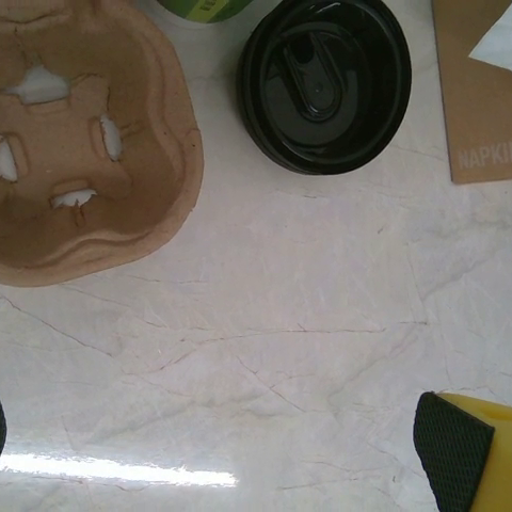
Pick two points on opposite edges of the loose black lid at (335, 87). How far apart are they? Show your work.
True span ≈ 9.1 cm
Edges: (237, 87), (410, 87)
Span in pixels = 410 − 237 = 173 px
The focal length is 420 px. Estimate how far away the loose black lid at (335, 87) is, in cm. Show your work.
Distance = focal length × true span / span in pixels = 420 × 9.1 / 173 = 22.1 cm
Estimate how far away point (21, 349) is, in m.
0.200
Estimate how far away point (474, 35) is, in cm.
24.5
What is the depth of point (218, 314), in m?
0.233
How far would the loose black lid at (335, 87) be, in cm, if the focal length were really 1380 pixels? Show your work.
Distance = focal length × true span / span in pixels = 1380 × 9.1 / 173 = 72.6 cm
